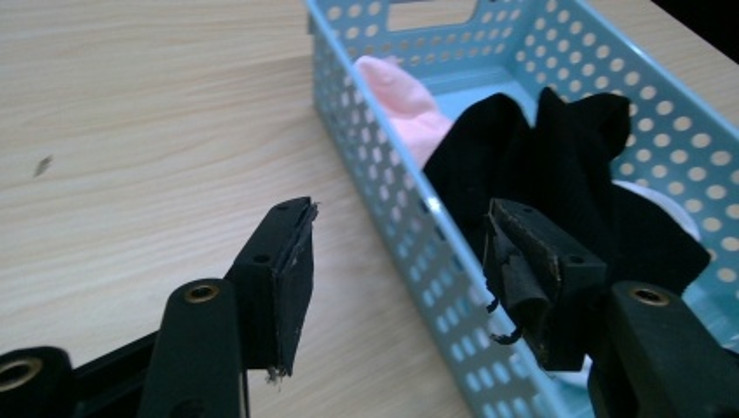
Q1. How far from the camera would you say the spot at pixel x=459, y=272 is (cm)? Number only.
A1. 16.3

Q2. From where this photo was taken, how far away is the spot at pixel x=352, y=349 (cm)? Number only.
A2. 20.3

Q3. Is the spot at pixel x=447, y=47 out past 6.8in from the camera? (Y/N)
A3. Y.

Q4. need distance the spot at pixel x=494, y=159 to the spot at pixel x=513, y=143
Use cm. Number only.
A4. 1.7

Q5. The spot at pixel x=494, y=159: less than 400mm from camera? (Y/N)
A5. Y.

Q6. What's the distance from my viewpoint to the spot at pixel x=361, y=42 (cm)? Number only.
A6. 27.2

